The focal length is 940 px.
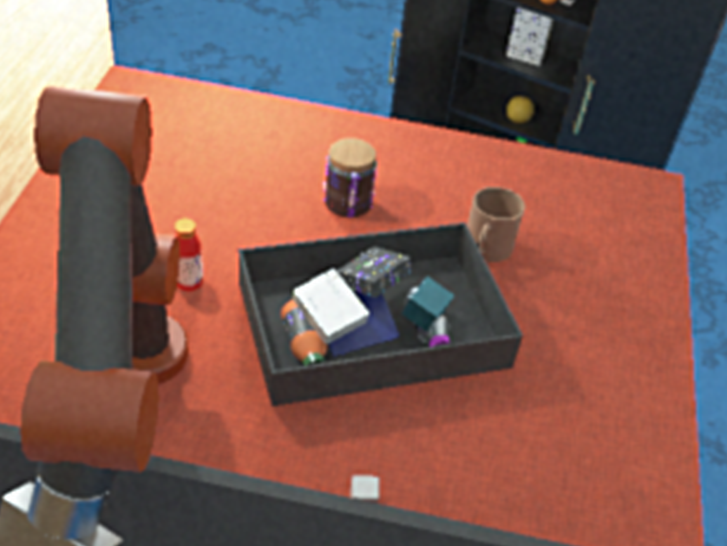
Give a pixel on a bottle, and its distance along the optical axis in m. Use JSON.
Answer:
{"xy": [303, 336], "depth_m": 1.382}

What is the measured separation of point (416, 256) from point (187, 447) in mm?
525

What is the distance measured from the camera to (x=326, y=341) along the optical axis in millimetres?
1376

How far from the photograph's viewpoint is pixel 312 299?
1390 mm

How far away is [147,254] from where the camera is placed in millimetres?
1202

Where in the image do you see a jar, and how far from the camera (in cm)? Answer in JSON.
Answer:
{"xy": [350, 178], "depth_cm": 160.2}

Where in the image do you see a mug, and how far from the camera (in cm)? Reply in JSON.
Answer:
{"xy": [492, 230], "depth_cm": 157.1}

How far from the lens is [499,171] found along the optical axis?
1.806 metres

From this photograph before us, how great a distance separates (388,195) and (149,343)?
57.9cm

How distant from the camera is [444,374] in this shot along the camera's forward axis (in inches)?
55.45

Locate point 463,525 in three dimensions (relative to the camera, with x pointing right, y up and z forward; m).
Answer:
(0.111, -0.278, 1.014)

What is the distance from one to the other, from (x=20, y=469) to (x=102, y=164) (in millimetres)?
380

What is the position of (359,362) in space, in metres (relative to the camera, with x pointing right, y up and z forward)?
(-0.005, -0.128, 1.334)

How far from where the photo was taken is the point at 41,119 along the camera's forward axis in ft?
3.236

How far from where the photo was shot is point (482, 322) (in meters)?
1.507

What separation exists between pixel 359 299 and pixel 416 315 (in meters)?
0.106

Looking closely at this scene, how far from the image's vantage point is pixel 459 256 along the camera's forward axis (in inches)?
63.15
